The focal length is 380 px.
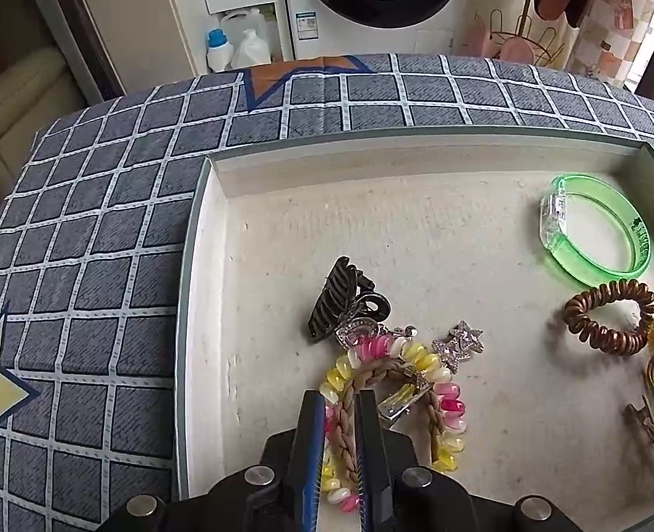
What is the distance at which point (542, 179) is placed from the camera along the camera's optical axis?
0.21 meters

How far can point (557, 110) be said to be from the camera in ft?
0.83

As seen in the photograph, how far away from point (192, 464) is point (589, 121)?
0.35 meters

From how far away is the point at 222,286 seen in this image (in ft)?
0.62

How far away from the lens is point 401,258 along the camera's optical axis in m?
0.19

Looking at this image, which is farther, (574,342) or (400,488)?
(574,342)

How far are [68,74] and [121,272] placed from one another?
1127 millimetres

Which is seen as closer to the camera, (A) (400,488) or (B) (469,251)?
(A) (400,488)

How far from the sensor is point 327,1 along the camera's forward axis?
992mm

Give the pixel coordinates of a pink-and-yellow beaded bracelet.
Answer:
[424, 357]

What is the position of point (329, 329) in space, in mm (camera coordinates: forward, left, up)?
(163, -1, -27)

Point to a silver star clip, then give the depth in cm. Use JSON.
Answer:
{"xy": [457, 342], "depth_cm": 16.0}

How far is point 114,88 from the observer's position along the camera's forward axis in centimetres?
84.5

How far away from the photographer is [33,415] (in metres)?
0.16

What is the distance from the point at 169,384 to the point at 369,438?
11.7 centimetres

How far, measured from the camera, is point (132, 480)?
0.469 ft

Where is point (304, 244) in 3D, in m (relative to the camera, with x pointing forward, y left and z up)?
(0.197, 0.011, 0.011)

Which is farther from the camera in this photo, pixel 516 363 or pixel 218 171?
pixel 218 171

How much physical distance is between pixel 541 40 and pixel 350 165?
128.2cm

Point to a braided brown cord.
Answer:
[347, 438]
